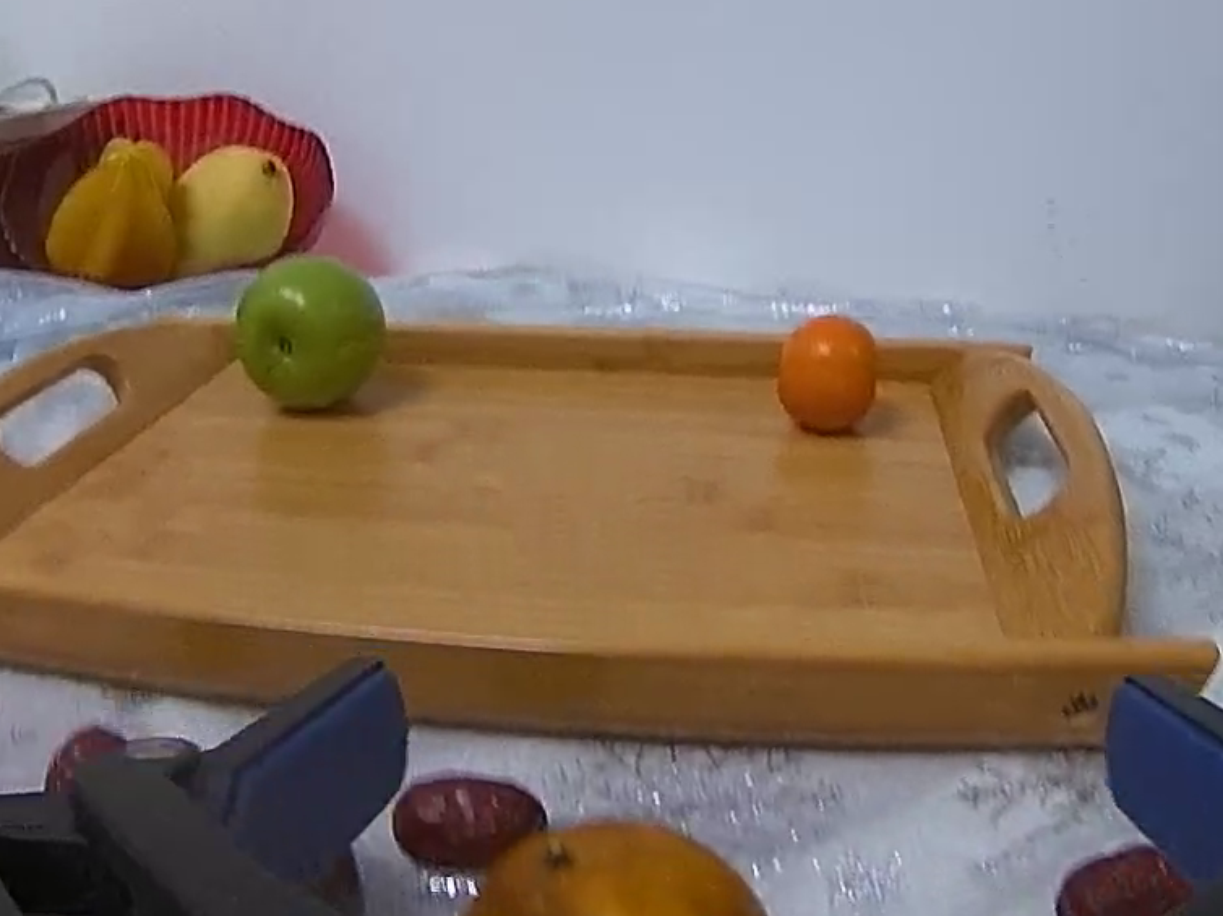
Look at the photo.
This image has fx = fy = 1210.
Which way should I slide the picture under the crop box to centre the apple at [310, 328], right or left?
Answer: right
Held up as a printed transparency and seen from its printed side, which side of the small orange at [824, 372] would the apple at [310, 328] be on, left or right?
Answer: left
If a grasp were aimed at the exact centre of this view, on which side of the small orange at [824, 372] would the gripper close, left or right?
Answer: left
